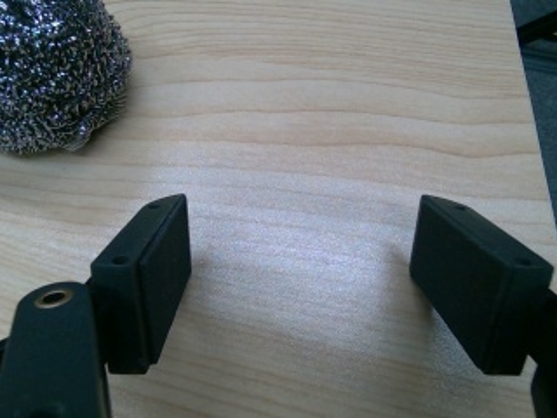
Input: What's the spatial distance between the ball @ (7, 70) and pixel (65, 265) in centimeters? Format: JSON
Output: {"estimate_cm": 5.3}
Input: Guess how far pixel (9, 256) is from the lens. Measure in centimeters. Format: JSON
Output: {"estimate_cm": 10.7}
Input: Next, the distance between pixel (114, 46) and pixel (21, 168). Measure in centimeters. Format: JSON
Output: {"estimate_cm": 5.0}
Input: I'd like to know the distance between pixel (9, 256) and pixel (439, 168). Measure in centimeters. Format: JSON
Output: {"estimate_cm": 13.3}
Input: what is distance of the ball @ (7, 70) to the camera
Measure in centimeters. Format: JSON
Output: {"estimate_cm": 9.4}
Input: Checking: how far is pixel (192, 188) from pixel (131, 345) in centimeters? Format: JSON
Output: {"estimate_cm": 6.1}
